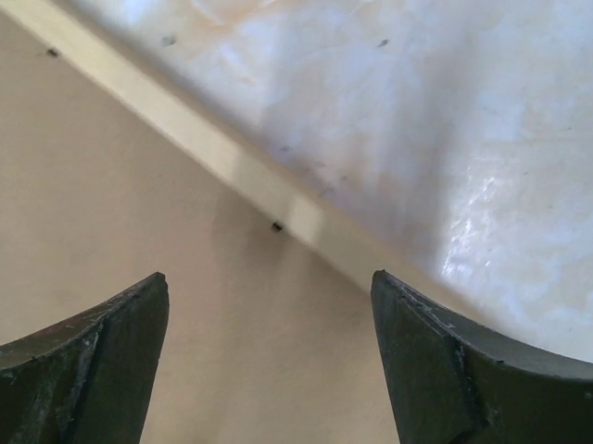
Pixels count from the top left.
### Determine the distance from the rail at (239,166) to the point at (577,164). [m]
Approx. 0.127m

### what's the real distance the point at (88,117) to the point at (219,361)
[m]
Approx. 0.132m

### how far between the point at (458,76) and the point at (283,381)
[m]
Approx. 0.154m

